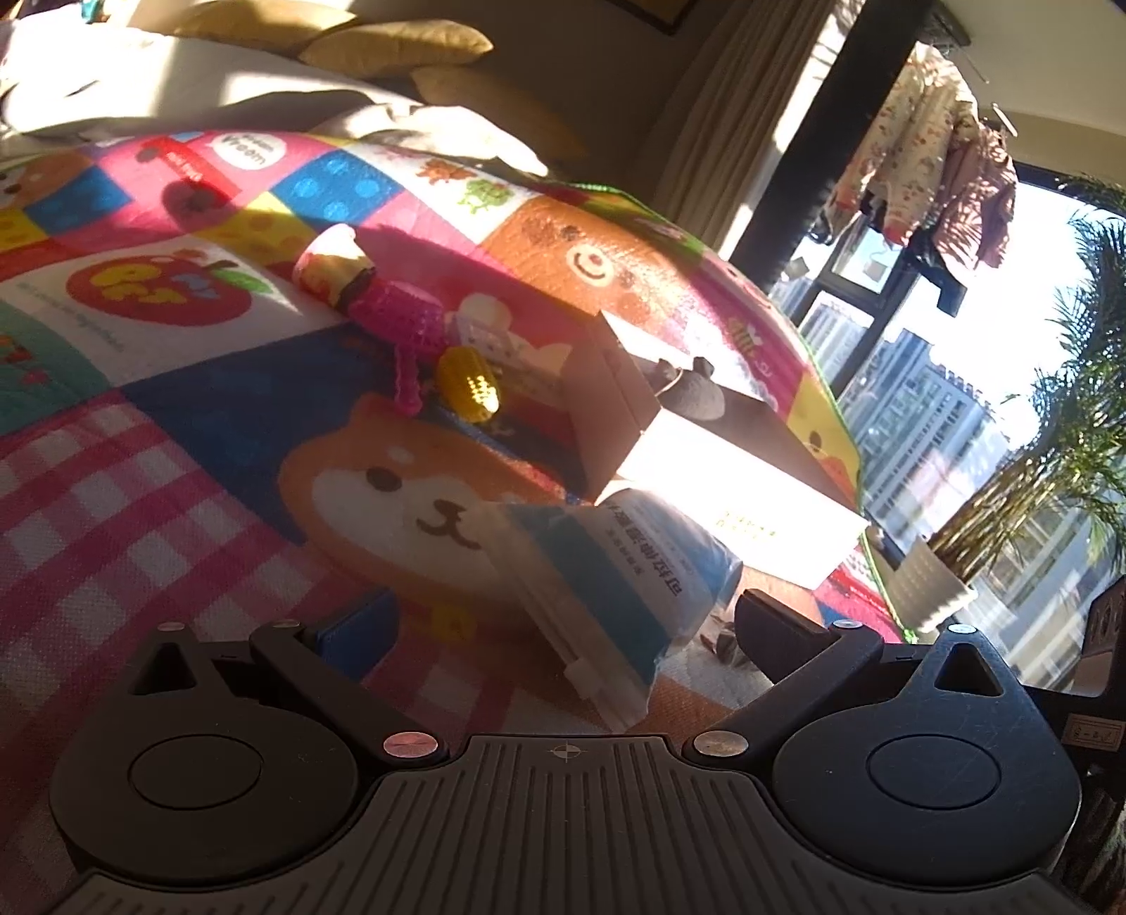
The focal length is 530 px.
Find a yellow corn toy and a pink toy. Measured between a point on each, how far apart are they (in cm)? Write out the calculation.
Yellow corn toy: at (466, 383), depth: about 28.6 cm
Pink toy: at (401, 324), depth: about 32.8 cm
Offset across the image: about 7.3 cm
Depth offset = 32.8 - 28.6 = 4.2 cm
Distance = sqrt(offset across the image^2 + depth offset^2) = sqrt(7.3^2 + 4.2^2) = 8.4 cm
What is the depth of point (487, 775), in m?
0.055
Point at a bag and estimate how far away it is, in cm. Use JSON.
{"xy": [613, 571], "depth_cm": 17.7}
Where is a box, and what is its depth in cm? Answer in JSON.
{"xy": [704, 457], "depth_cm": 28.2}
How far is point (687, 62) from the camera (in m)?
1.041
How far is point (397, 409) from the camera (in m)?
0.266
